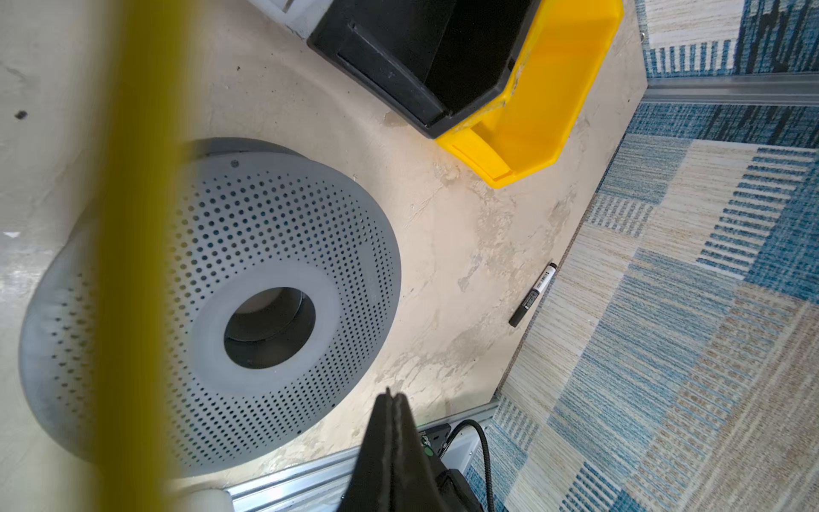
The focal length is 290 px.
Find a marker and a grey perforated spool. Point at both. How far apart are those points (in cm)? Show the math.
Marker: pixel (538, 289), depth ≈ 57.2 cm
Grey perforated spool: pixel (277, 222), depth ≈ 15.6 cm
Offset in the image plane ≈ 36.6 cm
Depth offset = 57.2 − 15.6 = 41.6 cm
Total distance = √(offset in the image plane² + depth offset²) = √(36.6² + 41.6²) = 55.4 cm
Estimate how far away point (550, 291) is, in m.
0.678
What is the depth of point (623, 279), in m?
0.587
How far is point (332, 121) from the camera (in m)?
0.222
